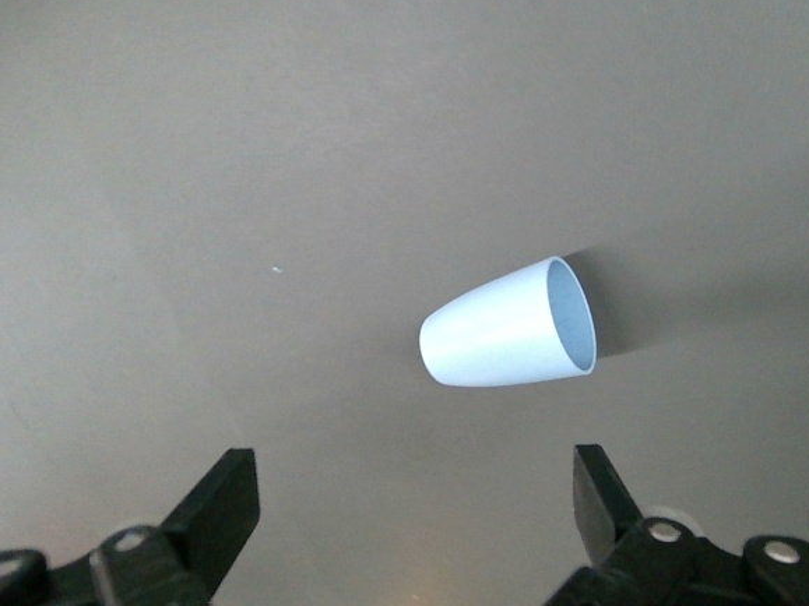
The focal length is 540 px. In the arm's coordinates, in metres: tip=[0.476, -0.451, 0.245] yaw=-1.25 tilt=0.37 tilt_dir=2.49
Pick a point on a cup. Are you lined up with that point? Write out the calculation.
Cup: at (520, 330)
Spot straight below the gripper: (523, 297)
Error right in the picture: about 0.000 m
Error up in the picture: about -0.019 m
Picture right, in the arm's axes = (cos(yaw), sin(yaw)) = (cos(-1.25), sin(-1.25)) = (0.315, -0.949)
Picture up, in the arm's axes = (-sin(yaw), cos(yaw)) = (0.949, 0.315)
Move = error right * picture right + error up * picture up = 0.000 * (0.315, -0.949) + (-0.019) * (0.949, 0.315) = (-0.018, -0.006) m
New position = tip + move = (0.476, -0.451) + (-0.018, -0.006) = (0.458, -0.457) m
Length of the move = sqrt((-0.018)^2 + (-0.006)^2) = 0.019 m
Lined up (within 0.02 m)? 0.019 < 0.02, so yes
